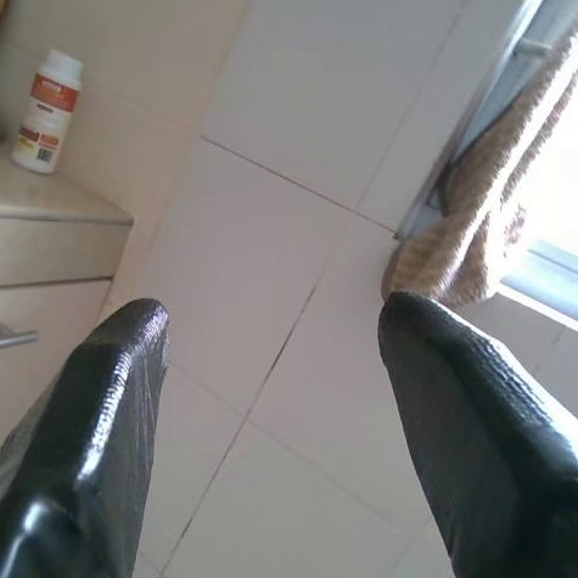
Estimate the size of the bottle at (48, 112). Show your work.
True size ≈ 13.4 cm
Edge pixels: (32, 169), (66, 55)
Size in the image = sqrt((66 - 32)^2 + (169 - 55)^2) = 119 px
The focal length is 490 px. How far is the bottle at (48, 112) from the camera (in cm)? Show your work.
Depth = focal length * true size / size in the image = 490 * 13.4 / 119 = 55.2 cm
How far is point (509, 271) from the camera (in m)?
0.479
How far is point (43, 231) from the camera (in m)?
0.475
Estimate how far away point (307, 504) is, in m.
0.514
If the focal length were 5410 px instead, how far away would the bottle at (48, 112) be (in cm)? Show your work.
Depth = focal length * true size / size in the image = 5410 * 13.4 / 119 = 609.2 cm
